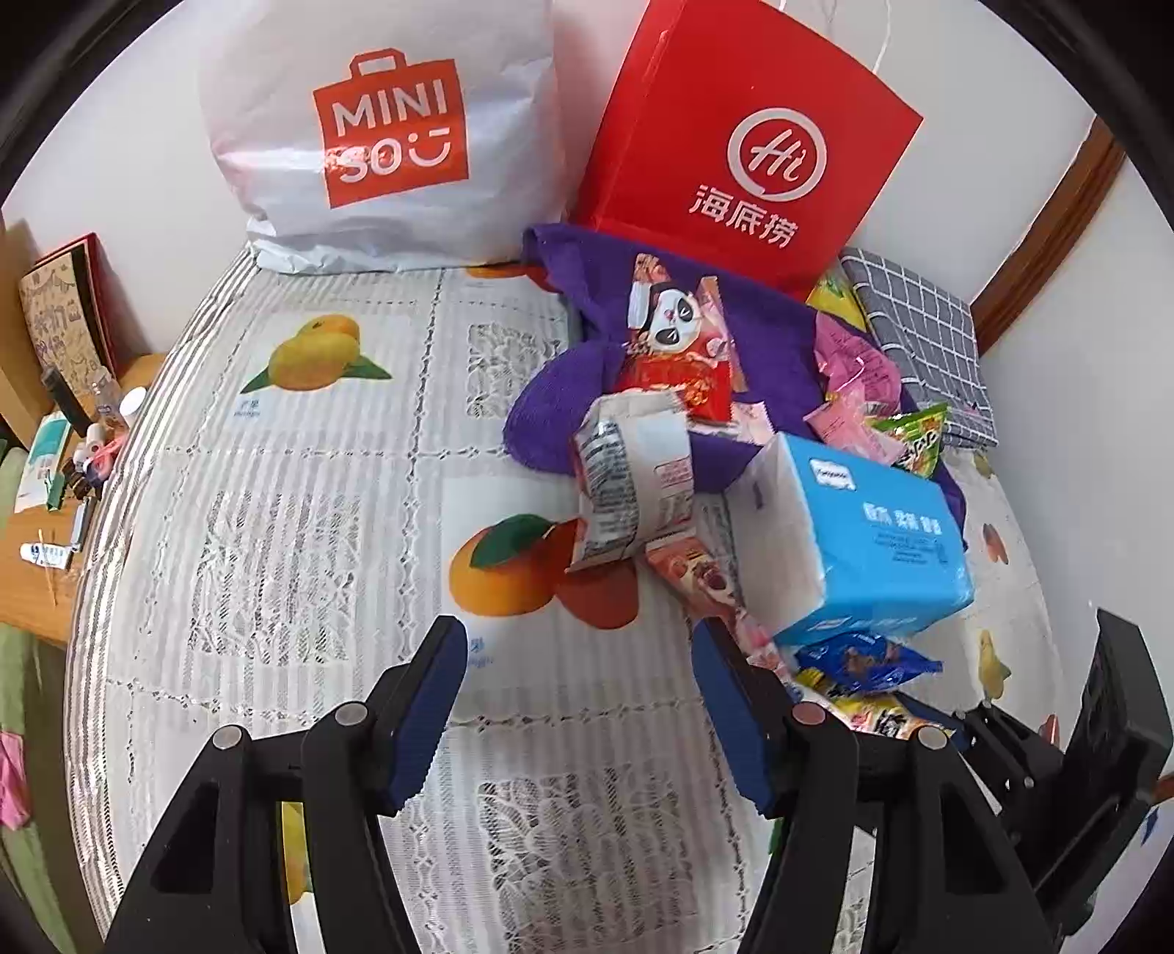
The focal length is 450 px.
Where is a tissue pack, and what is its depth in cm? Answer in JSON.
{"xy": [859, 536], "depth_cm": 17.4}
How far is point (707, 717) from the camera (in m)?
0.176
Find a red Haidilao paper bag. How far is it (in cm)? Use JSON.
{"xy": [742, 147], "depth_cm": 23.4}
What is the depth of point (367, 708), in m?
0.073
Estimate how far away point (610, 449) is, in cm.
17.6
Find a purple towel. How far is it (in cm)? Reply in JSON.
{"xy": [558, 412], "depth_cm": 19.9}
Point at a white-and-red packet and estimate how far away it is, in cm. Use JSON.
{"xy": [632, 485], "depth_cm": 17.9}
